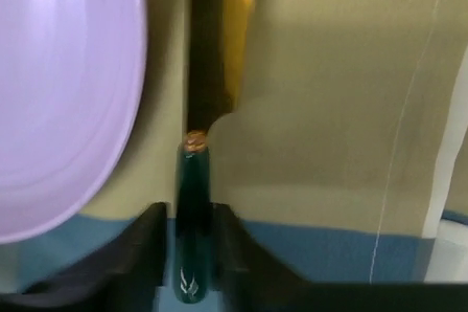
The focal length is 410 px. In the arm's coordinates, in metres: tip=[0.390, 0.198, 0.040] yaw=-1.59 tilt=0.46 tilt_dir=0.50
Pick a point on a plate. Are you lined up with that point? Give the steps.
Plate: pixel (4, 19)
Going straight down, the gripper lands at: (189, 213)
Gap right in the image ≈ -0.073 m
Gap up in the image ≈ 0.063 m
Image right, in the arm's axes = (cos(yaw), sin(yaw)) = (cos(-1.59), sin(-1.59)) = (-0.019, -1.000)
Image up, in the arm's axes = (-sin(yaw), cos(yaw)) = (1.000, -0.019)
Move = gap right · image right + gap up · image up = -0.073 · (-0.019, -1.000) + 0.063 · (1.000, -0.019) = (0.064, 0.072) m
New position = tip + move = (0.390, 0.198) + (0.064, 0.072) = (0.454, 0.270) m
Length of the move = √(0.064² + 0.072²) = 0.096 m
Lined up (within 0.02 m)? 0.096 ≥ 0.02, so no
